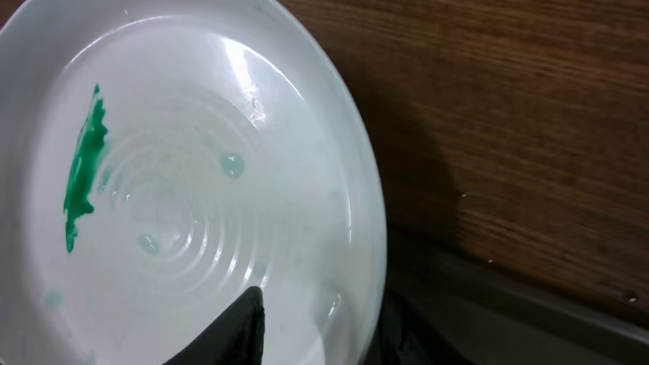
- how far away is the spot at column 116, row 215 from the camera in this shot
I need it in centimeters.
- I'd say 13.8 cm.
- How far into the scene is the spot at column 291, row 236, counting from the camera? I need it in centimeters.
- Roughly 12.0 cm from the viewpoint.
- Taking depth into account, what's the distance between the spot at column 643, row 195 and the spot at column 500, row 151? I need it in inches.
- roughly 1.8 in
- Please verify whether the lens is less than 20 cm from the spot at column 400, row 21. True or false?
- true
